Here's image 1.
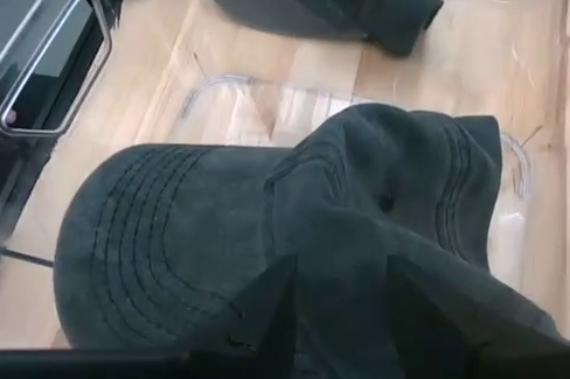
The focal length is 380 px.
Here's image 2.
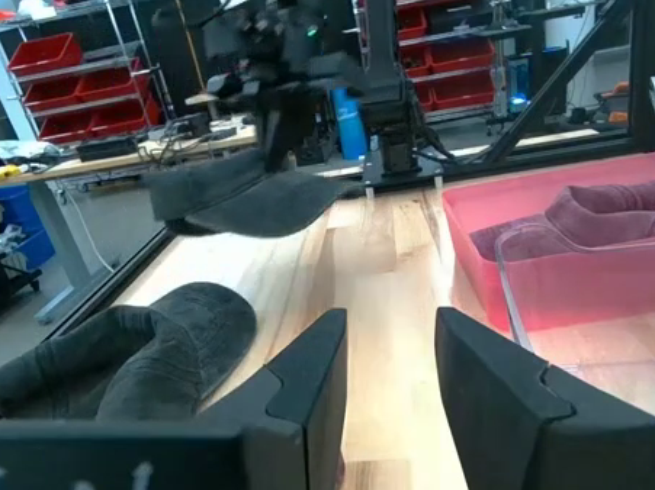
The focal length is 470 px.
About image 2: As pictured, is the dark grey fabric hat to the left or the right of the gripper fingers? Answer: left
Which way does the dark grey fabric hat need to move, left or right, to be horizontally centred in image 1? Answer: left
